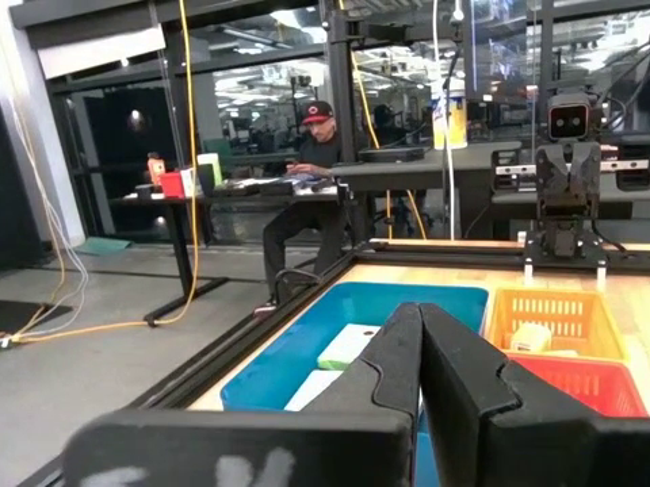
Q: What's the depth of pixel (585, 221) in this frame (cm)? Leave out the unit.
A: 67.7
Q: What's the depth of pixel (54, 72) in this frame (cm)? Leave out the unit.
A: 397.0
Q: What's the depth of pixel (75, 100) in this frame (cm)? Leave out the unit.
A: 408.1
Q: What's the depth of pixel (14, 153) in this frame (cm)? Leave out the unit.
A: 401.4
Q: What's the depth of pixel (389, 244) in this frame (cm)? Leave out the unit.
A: 86.9
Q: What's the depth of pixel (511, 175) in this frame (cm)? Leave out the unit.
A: 54.3
